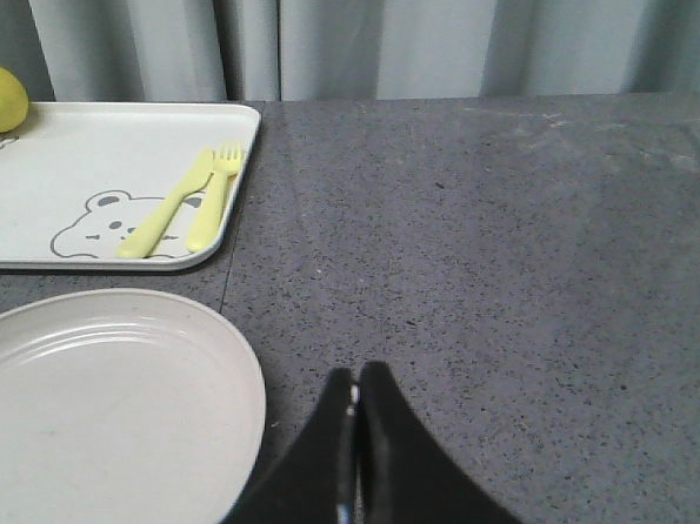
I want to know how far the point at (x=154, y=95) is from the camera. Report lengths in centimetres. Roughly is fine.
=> 66 cm
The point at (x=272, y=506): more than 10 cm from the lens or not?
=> No
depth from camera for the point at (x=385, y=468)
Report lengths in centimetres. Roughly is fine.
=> 8 cm
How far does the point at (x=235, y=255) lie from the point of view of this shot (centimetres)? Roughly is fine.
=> 43 cm
